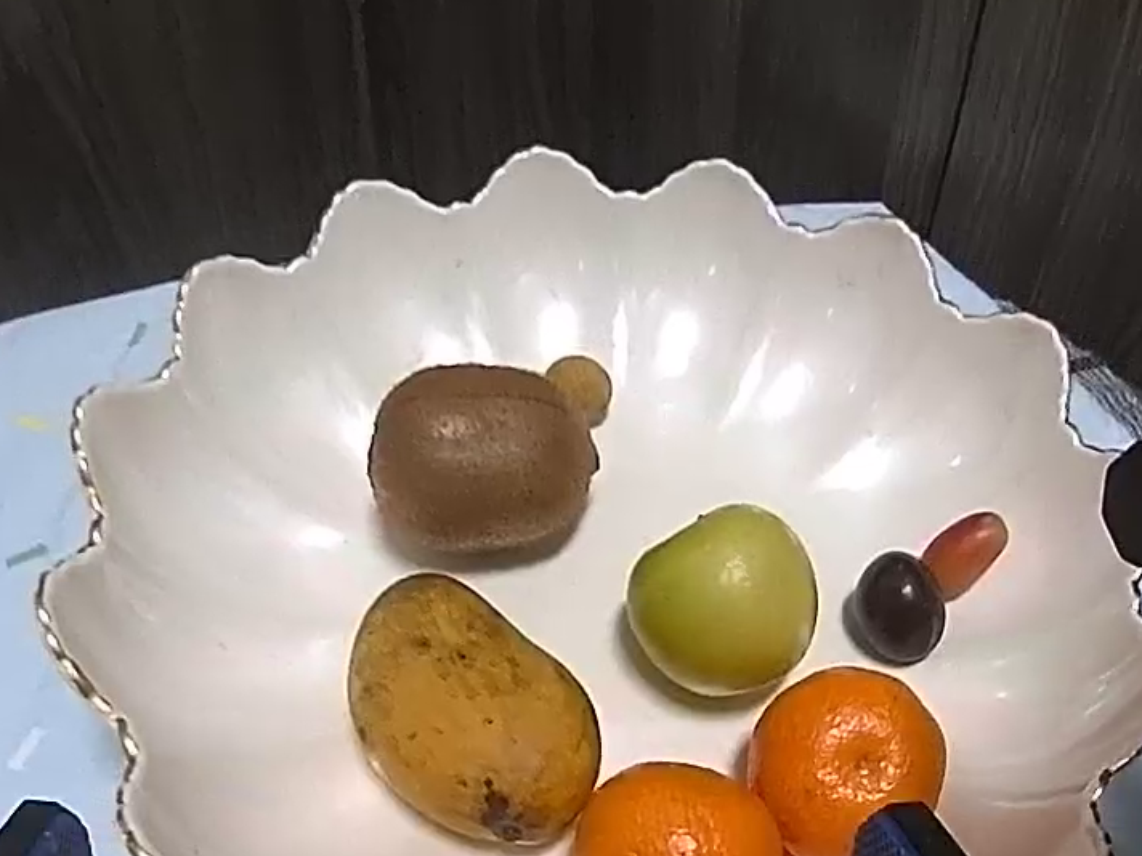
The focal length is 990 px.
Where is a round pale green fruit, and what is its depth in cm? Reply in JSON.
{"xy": [720, 598], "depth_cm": 22.7}
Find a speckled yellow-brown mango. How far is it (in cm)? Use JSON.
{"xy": [472, 707], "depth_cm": 21.4}
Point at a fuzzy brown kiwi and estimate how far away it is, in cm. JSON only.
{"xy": [480, 462], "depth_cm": 25.4}
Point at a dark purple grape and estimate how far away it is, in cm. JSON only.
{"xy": [897, 606], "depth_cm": 24.4}
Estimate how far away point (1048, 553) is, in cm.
24.2
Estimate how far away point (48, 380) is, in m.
0.353
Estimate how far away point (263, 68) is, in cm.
54.4
